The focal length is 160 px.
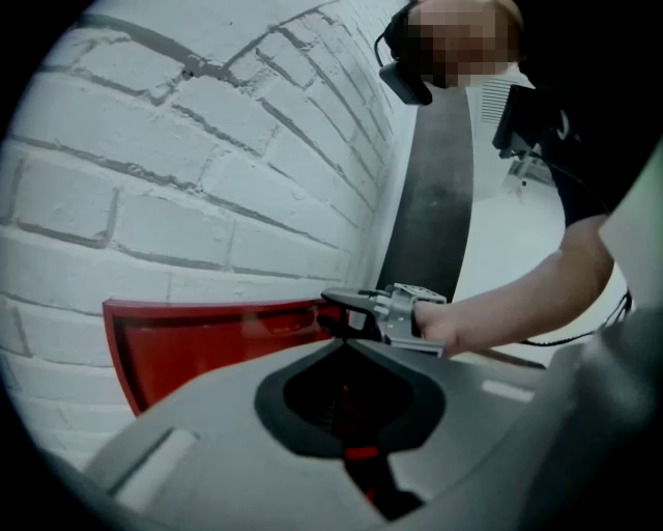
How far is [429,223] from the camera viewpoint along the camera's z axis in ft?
1.170

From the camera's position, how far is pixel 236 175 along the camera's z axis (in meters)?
0.132

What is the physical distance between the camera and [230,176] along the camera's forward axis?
127 mm

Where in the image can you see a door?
(207, 332)

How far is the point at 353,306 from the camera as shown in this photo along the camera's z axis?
0.743 ft

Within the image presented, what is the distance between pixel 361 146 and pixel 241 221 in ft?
0.924

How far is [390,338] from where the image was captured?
0.149 m

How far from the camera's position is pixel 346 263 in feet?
1.101

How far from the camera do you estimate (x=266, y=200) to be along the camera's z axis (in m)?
0.167

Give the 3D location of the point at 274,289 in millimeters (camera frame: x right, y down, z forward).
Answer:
(-81, 35, 207)

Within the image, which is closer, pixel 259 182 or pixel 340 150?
pixel 259 182

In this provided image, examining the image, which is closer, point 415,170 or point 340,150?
point 340,150

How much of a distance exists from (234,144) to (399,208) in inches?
16.02

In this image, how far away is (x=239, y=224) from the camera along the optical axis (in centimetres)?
15.0

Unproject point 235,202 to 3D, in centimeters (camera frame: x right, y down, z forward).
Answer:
(-10.0, -6.4, 14.0)

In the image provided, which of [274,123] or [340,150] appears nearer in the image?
[274,123]

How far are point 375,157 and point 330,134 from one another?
0.532 ft

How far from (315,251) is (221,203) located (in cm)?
15.3
